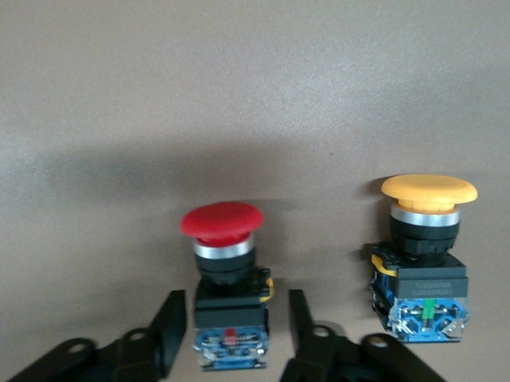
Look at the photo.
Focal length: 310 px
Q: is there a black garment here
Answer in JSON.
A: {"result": false}
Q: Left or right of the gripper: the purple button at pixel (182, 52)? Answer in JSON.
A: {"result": null}
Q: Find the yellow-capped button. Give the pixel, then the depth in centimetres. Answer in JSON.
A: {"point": [426, 255], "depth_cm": 13.7}
